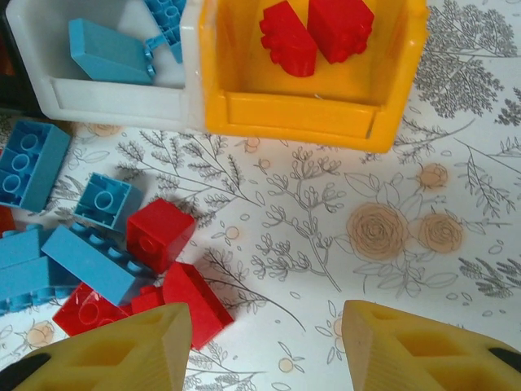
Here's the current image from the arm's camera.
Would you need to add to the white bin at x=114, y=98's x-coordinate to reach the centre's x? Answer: yes
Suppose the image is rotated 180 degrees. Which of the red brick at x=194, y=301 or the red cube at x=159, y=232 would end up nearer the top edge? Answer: the red brick
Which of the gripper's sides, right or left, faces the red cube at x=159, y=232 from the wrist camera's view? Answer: left
